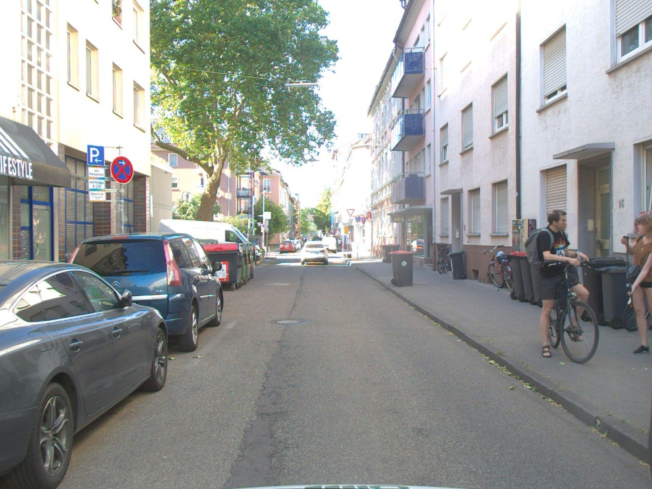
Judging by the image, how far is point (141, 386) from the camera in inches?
247

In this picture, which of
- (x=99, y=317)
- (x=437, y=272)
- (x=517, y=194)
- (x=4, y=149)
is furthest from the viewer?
(x=437, y=272)

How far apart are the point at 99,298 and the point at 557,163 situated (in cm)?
1146

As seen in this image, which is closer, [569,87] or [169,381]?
[169,381]

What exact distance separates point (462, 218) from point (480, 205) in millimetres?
2148

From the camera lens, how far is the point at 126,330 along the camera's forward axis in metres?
5.70

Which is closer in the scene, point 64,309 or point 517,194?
point 64,309

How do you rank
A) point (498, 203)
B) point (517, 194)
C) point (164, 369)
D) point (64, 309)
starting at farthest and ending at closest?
point (498, 203) → point (517, 194) → point (164, 369) → point (64, 309)

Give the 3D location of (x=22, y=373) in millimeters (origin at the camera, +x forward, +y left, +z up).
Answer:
(3606, 1666, -678)

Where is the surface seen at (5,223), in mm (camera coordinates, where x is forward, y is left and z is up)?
(13652, 6681, 417)

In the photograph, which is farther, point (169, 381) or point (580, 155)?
point (580, 155)

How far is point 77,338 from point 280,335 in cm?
617

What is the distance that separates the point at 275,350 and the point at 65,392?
516 centimetres

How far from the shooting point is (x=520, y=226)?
15856 millimetres

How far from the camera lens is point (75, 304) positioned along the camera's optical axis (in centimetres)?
500

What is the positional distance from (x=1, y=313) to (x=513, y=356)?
20.4 ft

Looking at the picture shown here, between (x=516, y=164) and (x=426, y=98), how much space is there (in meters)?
14.1

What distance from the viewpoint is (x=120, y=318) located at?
5.65 meters

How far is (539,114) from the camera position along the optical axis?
15.3 metres

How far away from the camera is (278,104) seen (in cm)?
4433

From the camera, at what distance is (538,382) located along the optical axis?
7.17 metres

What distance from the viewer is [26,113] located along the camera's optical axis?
14.5 metres

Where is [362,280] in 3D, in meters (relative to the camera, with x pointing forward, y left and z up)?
(25.00, -1.37, -1.31)
